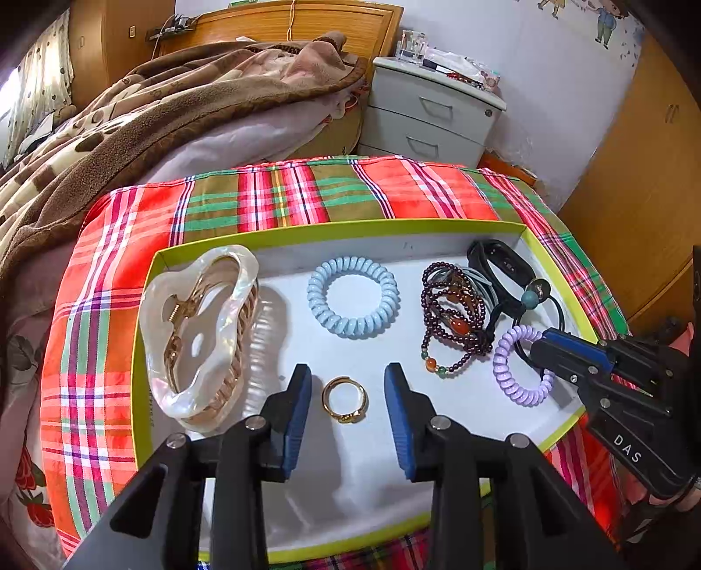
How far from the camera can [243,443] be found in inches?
2.66

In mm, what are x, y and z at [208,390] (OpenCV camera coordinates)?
(-50, 32, 85)

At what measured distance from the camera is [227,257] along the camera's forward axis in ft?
0.420

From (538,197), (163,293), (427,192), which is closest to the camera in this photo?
(163,293)

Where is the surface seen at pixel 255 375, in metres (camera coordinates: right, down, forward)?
(-0.046, 0.037, 0.126)

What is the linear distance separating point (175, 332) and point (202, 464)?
0.063m

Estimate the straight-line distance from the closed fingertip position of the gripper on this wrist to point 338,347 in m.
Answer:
0.016

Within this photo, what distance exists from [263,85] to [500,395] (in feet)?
1.983

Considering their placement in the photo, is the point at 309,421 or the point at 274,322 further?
the point at 274,322

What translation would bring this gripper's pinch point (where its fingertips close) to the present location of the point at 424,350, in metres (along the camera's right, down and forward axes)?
(0.044, -0.007, 0.014)

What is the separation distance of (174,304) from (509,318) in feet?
0.689

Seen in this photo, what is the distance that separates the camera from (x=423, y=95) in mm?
584

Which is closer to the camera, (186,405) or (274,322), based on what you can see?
(186,405)

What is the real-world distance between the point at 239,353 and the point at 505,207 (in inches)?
11.95

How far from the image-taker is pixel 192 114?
304 mm

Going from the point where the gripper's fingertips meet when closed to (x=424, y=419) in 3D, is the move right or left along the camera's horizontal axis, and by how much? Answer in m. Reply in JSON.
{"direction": "right", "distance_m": 0.026}

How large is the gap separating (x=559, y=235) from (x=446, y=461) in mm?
345

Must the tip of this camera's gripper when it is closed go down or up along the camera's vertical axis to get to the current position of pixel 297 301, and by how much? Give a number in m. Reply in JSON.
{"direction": "up", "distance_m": 0.035}

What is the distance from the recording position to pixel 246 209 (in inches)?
7.36

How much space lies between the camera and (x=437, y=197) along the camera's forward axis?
22.6cm

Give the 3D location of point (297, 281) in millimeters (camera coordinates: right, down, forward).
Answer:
(-29, -12, 160)

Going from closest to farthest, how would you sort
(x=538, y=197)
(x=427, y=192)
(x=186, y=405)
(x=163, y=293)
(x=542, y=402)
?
1. (x=186, y=405)
2. (x=163, y=293)
3. (x=542, y=402)
4. (x=427, y=192)
5. (x=538, y=197)

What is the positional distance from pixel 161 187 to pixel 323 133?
1.742 ft

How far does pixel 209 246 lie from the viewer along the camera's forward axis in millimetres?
132

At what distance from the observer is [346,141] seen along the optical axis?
71.8 cm

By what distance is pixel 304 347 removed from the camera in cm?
13.9

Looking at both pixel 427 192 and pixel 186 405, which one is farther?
pixel 427 192
